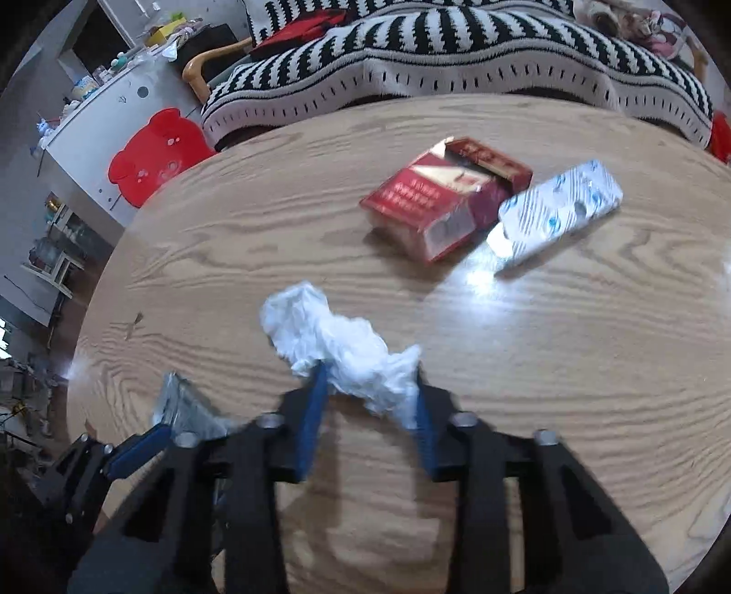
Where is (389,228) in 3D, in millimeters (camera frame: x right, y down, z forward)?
(12, -40, 153)

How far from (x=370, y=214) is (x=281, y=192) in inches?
4.65

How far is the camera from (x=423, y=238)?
131 millimetres

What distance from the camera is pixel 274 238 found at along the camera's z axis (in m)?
0.205

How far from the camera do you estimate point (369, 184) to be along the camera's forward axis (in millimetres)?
200

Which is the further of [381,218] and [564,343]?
[381,218]

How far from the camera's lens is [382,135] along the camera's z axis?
22.8 cm

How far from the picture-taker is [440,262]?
152 mm

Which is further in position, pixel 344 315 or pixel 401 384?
pixel 344 315

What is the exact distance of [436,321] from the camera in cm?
13.8

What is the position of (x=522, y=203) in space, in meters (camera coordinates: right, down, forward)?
(0.078, -0.048, 0.119)

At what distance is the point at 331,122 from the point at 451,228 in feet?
0.753

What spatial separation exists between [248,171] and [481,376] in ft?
1.010

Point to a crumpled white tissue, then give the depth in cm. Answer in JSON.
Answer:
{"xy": [343, 347], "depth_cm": 11.8}

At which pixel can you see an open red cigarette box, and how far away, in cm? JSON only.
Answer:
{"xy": [438, 201], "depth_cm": 13.8}

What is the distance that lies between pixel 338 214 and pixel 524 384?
16.0 cm

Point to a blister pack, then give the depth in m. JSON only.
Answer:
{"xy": [557, 210], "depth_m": 0.120}

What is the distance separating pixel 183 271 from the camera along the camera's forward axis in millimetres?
234

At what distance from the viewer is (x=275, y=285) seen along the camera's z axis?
0.183 metres

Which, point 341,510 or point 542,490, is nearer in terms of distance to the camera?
point 542,490
